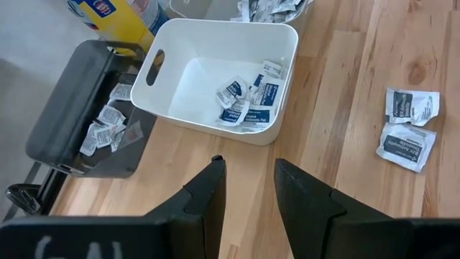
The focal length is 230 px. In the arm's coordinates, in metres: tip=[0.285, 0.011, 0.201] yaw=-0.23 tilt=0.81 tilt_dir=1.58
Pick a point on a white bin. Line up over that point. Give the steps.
White bin: pixel (214, 50)
Spot straight below the gripper: (279, 213)
Gap right in the picture ≈ -0.076 m
Gap up in the picture ≈ 0.236 m
Picture right, in the arm's axes = (cos(yaw), sin(yaw)) = (cos(-0.23), sin(-0.23)) = (0.974, -0.228)
Picture up, in the arm's axes = (-sin(yaw), cos(yaw)) = (0.228, 0.974)
Move = gap right × picture right + gap up × picture up = -0.076 × (0.974, -0.228) + 0.236 × (0.228, 0.974) = (-0.020, 0.247) m
Goal = tip + move = (0.285, 0.011) + (-0.020, 0.247) = (0.265, 0.258) m
Distance to move = √((-0.020)² + 0.247²) = 0.248 m
Lined up before the move (within 0.02 m)? 0.248 ≥ 0.02, so no
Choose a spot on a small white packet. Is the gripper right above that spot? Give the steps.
Small white packet: pixel (406, 140)
Spot straight below the gripper: (279, 213)
Gap right in the picture ≈ 0.152 m
Gap up in the picture ≈ 0.074 m
Picture right, in the arm's axes = (cos(yaw), sin(yaw)) = (cos(-0.23), sin(-0.23)) = (0.974, -0.228)
Picture up, in the arm's axes = (-sin(yaw), cos(yaw)) = (0.228, 0.974)
Move = gap right × picture right + gap up × picture up = 0.152 × (0.974, -0.228) + 0.074 × (0.228, 0.974) = (0.165, 0.037) m
Goal = tip + move = (0.285, 0.011) + (0.165, 0.037) = (0.450, 0.048) m
Distance to move = √(0.165² + 0.037²) = 0.169 m
Lined up (within 0.02 m)? 0.169 ≥ 0.02, so no
